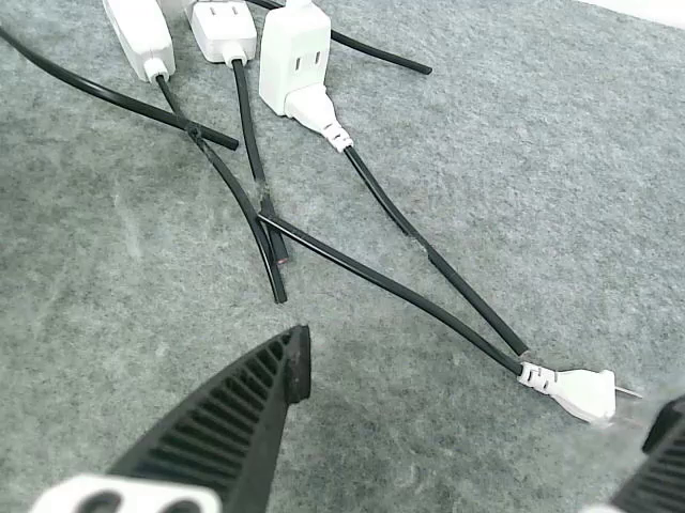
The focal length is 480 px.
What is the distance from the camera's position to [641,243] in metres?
0.27

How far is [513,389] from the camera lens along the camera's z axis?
20.5cm

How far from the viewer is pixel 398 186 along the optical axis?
248 mm

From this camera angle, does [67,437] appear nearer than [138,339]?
Yes

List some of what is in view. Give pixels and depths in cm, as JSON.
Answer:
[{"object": "loose white two-prong plug", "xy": [579, 392], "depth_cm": 20.2}]

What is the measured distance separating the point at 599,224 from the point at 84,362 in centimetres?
25.8

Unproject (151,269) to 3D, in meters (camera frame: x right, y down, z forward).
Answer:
(-0.080, 0.005, 0.193)

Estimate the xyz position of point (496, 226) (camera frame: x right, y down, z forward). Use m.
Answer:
(0.074, -0.016, 0.250)

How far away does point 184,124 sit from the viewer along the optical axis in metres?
0.22

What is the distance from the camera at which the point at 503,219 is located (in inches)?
9.99

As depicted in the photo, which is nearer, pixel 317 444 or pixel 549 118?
pixel 317 444

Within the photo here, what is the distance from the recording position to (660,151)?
0.32 metres

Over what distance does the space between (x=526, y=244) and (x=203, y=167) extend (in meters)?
0.16

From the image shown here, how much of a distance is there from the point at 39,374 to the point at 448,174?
0.20 meters

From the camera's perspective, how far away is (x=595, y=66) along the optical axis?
35.3 centimetres

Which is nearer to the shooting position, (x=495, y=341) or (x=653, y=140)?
(x=495, y=341)

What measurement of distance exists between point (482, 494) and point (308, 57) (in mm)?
203

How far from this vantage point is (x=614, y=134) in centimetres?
31.6
